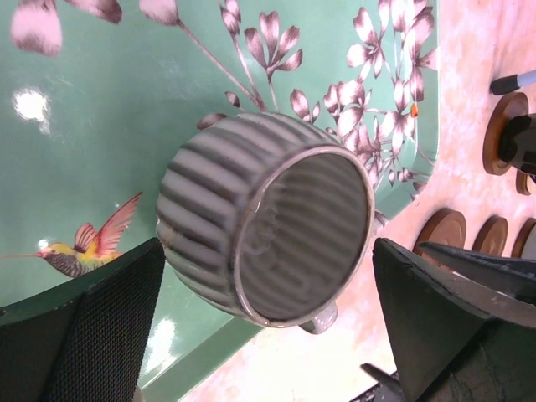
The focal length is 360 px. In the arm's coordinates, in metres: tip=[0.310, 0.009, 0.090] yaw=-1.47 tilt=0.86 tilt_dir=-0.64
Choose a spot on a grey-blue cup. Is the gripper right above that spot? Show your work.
Grey-blue cup: pixel (239, 198)
Where the gripper would land: (187, 207)
Error right in the picture ≈ -0.014 m (measured parallel to the ground, though from here the point appears right of the landing spot)
Error up in the picture ≈ 0.023 m
Picture right, in the arm's axes = (cos(yaw), sin(yaw)) = (cos(-1.47), sin(-1.47)) = (0.101, -0.995)
Picture up, in the arm's axes = (-sin(yaw), cos(yaw)) = (0.995, 0.101)
Move = error right · picture right + error up · picture up = -0.014 · (0.101, -0.995) + 0.023 · (0.995, 0.101) = (0.021, 0.016) m
Goal = tip + move = (0.310, 0.009) + (0.021, 0.016) = (0.331, 0.025) m
Length of the move = √(0.021² + 0.016²) = 0.026 m
Lined up (within 0.02 m)? 0.026 ≥ 0.02, so no
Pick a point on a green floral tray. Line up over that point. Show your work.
Green floral tray: pixel (63, 95)
Where the gripper would land: (187, 207)
Error right in the picture ≈ -0.056 m
Error up in the picture ≈ 0.061 m
Picture right, in the arm's axes = (cos(yaw), sin(yaw)) = (cos(-1.47), sin(-1.47)) = (0.101, -0.995)
Picture up, in the arm's axes = (-sin(yaw), cos(yaw)) = (0.995, 0.101)
Move = error right · picture right + error up · picture up = -0.056 · (0.101, -0.995) + 0.061 · (0.995, 0.101) = (0.055, 0.062) m
Goal = tip + move = (0.310, 0.009) + (0.055, 0.062) = (0.365, 0.071) m
Length of the move = √(0.055² + 0.062²) = 0.083 m
Lined up already (within 0.02 m)? 0.083 ≥ 0.02, so no
